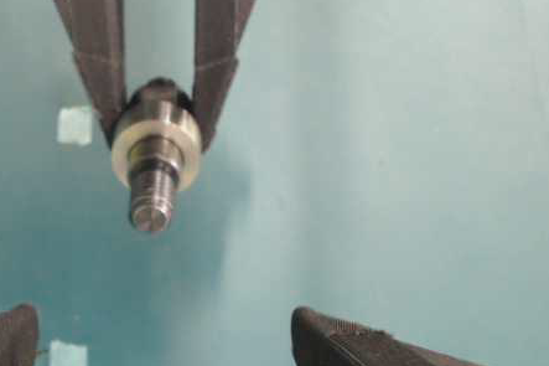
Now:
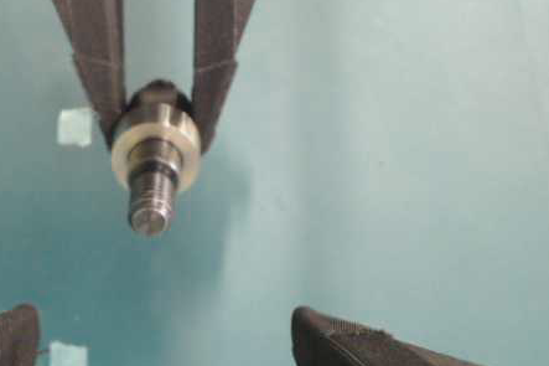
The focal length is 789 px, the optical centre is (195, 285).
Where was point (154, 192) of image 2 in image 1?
[154, 190]
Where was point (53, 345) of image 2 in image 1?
[53, 345]
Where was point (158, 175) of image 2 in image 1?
[158, 172]
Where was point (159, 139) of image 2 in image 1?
[159, 137]
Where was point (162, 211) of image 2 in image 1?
[163, 209]
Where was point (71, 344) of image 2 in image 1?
[70, 343]
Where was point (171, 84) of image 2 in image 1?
[172, 82]
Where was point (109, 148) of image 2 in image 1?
[110, 146]
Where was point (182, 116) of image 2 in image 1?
[183, 113]
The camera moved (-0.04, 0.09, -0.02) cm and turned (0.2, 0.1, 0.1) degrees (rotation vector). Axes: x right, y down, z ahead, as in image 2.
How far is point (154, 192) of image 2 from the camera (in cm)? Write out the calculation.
In image 1: (154, 190)
Lens distortion: small
With the camera's turn undone = (154, 190) rotated by (-0.2, -0.1, -0.1) degrees = (152, 193)
Disparity in x = 152 - 154 = -2 px, too small to triangulate
Estimated depth ≈ 18.6 cm
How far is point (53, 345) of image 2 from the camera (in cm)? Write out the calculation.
In image 1: (53, 345)
Lens distortion: small
With the camera's turn undone = (53, 345) rotated by (-0.2, -0.1, -0.1) degrees = (52, 348)
Disparity in y = 348 - 345 = 3 px, too small to triangulate
Estimated depth ≈ 26.2 cm
